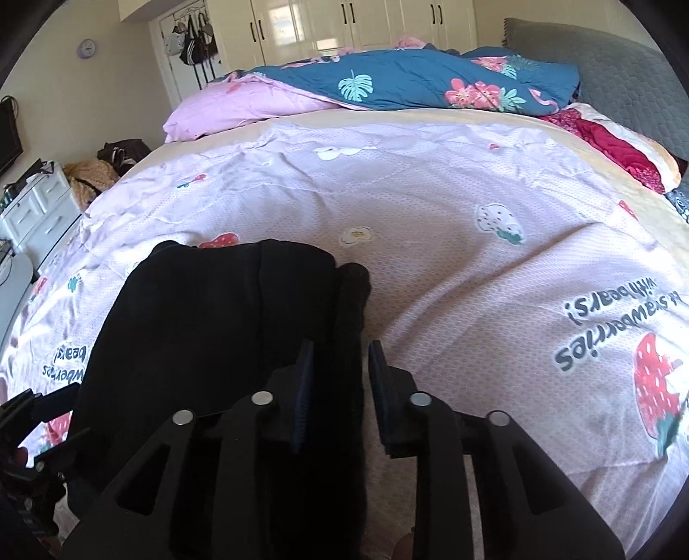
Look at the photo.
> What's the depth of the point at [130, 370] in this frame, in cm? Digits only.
11.4
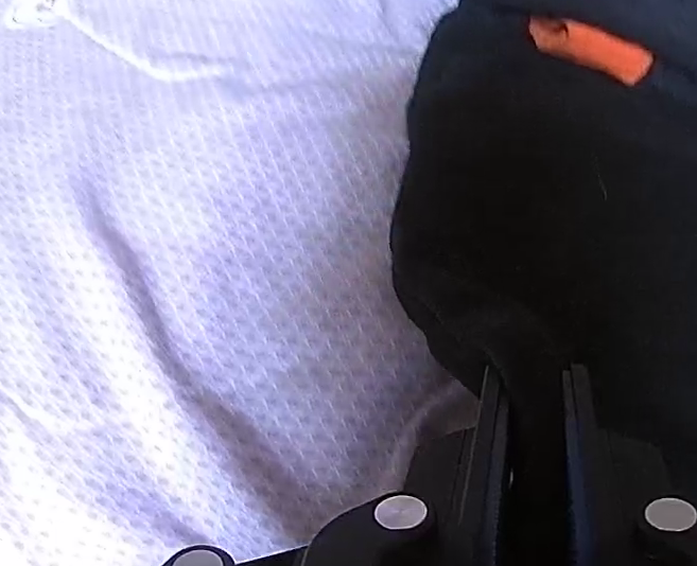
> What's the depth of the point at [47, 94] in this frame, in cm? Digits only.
21.8
